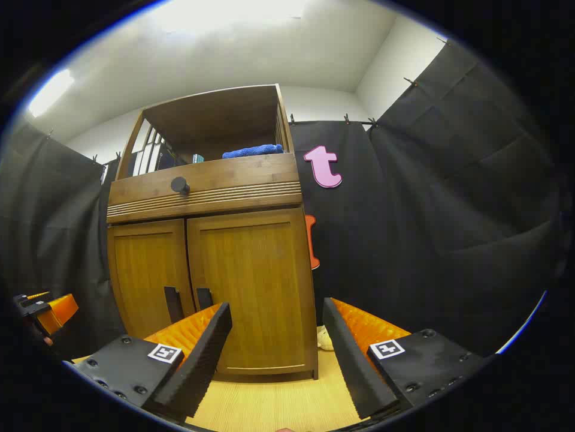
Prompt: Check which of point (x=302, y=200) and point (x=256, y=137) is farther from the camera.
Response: point (x=256, y=137)

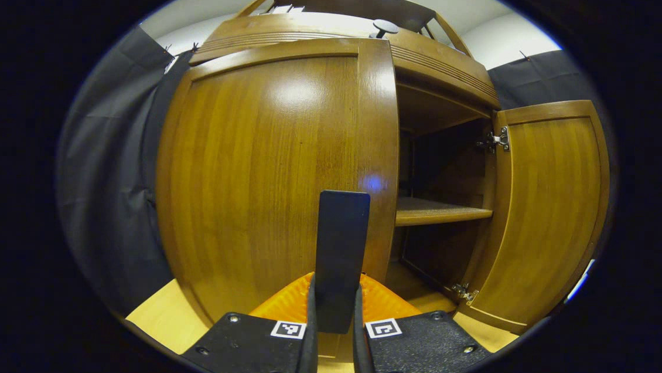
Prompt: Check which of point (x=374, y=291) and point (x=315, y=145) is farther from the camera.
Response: point (x=315, y=145)

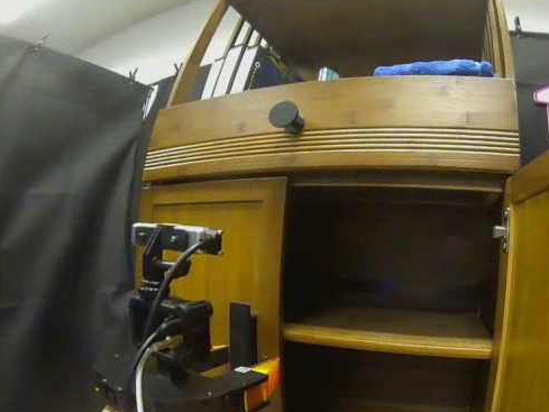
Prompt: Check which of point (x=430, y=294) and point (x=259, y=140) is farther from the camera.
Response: point (x=430, y=294)

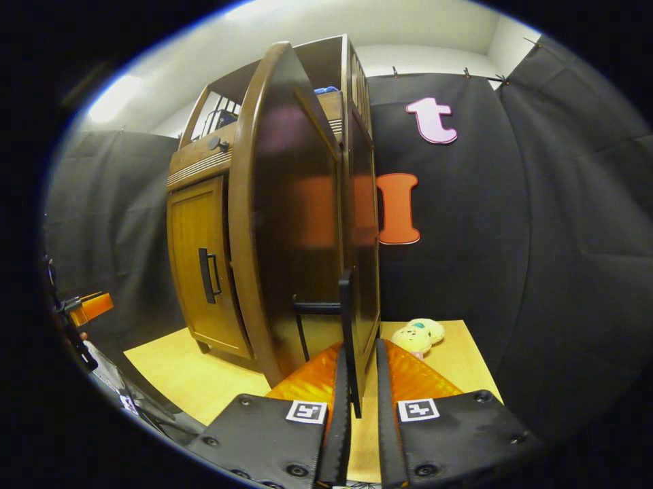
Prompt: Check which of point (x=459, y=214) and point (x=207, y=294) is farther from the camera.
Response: point (x=459, y=214)

